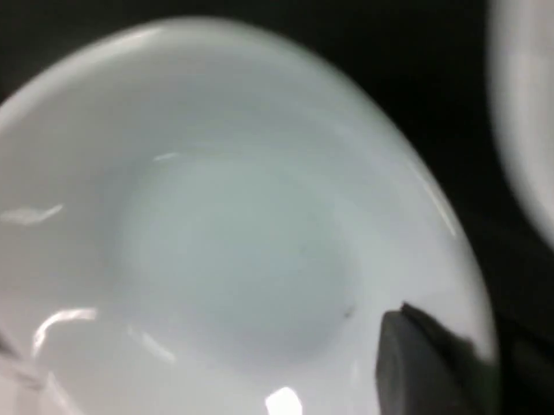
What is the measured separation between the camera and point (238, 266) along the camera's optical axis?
13.3 centimetres

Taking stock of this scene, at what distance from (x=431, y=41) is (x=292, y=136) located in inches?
1.33

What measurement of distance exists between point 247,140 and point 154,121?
0.074ft

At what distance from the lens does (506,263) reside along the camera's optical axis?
0.411 ft

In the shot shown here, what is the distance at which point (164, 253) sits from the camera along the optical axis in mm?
138

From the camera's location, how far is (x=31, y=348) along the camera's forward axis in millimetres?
152

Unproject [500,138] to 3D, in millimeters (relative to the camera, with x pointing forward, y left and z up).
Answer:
(114, -47, 15)

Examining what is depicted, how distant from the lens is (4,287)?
148 mm

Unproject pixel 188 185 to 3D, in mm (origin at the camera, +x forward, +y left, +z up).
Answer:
(128, 22, 5)

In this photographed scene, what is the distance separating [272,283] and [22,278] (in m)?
0.073

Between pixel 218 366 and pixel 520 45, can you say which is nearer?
pixel 520 45

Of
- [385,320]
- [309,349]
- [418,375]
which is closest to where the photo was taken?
[418,375]

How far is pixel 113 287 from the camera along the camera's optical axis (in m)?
0.146

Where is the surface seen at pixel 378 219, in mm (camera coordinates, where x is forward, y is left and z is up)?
(117, -22, -3)

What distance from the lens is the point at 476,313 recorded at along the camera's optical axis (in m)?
0.126

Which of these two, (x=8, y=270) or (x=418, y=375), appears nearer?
(x=418, y=375)

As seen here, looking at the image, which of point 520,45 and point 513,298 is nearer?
point 520,45

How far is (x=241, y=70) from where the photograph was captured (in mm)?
110

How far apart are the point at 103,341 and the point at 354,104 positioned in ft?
0.319

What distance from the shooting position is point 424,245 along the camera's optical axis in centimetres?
11.7

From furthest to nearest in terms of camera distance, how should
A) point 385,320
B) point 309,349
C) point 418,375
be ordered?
point 309,349 > point 385,320 > point 418,375

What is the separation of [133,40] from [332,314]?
0.081m

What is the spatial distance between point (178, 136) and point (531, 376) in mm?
86
